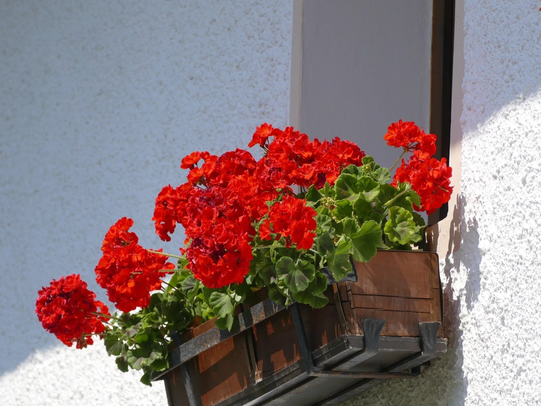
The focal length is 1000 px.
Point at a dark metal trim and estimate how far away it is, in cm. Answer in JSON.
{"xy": [236, 328], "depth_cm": 206.9}
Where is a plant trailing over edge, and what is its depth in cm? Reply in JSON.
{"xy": [250, 240], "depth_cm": 195.2}
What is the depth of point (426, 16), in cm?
274.7
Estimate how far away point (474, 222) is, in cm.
207.8
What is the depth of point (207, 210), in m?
1.897
